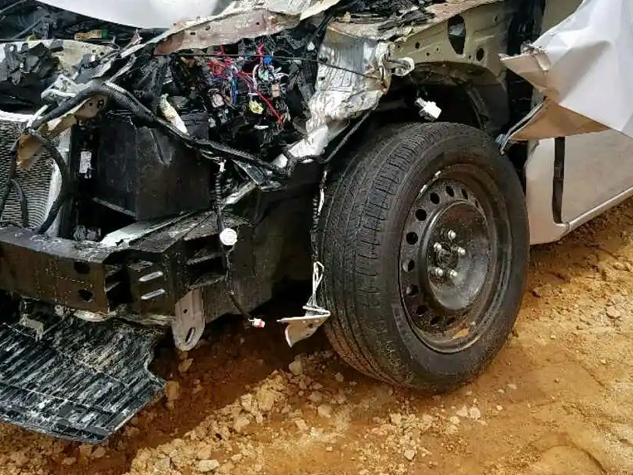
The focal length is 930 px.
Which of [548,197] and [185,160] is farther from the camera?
[548,197]

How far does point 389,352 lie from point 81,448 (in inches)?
39.1

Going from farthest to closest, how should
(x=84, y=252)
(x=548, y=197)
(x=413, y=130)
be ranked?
(x=548, y=197) > (x=413, y=130) > (x=84, y=252)

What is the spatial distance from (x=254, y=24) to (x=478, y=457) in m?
1.43

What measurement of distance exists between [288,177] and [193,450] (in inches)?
36.0

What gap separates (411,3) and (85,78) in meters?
1.07

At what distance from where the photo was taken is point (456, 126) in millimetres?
2873

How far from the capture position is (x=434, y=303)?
2861 mm

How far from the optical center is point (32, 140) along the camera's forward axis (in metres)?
2.46

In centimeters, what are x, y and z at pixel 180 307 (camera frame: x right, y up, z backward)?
(-36, -18, -247)

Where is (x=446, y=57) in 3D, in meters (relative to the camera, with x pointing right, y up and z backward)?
(0.39, 0.55, -2.79)

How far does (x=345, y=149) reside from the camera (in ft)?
9.18

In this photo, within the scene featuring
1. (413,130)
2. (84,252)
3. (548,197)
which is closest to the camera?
(84,252)

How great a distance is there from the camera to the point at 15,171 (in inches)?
99.1

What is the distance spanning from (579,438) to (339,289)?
2.94 feet

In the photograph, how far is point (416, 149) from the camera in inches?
107

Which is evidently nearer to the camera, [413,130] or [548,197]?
[413,130]

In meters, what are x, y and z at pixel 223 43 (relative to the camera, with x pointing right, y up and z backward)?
(-0.26, 0.54, -2.56)

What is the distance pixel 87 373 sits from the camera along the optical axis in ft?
8.99

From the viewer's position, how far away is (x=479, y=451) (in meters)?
2.84

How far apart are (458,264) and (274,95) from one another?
2.79 feet

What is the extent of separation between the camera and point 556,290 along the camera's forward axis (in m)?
3.70

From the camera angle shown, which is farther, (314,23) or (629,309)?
(629,309)
